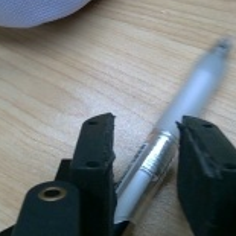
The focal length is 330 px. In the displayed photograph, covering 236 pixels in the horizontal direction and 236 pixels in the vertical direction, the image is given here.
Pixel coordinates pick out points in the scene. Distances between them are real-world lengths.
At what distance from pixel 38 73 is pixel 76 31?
2.7cm

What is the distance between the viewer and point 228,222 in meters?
0.071

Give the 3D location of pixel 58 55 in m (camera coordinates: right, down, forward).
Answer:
(-0.025, -0.026, 0.142)

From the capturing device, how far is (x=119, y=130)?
122 mm

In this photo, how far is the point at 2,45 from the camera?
14.6 centimetres

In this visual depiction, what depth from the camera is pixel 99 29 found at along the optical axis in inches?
5.83

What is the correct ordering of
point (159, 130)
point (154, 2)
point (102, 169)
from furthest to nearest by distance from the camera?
point (154, 2)
point (159, 130)
point (102, 169)

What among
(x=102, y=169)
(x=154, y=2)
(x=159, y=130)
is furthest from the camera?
(x=154, y=2)

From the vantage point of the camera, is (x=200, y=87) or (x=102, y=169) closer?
(x=102, y=169)

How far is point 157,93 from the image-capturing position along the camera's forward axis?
129 mm

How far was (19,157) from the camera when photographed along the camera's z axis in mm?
118

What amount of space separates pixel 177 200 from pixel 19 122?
2.55 inches

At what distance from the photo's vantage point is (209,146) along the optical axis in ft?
0.253

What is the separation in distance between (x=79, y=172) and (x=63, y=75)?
7.3cm

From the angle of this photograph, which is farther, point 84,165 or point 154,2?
point 154,2

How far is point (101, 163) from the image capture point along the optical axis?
0.072 metres

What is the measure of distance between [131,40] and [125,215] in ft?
0.254

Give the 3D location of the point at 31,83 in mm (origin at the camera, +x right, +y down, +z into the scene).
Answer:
(-35, -14, 135)

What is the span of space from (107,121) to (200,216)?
0.036 meters

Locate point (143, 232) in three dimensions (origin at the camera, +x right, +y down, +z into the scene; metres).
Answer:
(0.008, 0.036, 0.102)

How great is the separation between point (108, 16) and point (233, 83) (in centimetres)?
6.3

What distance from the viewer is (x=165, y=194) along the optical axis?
108mm

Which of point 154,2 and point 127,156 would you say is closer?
point 127,156
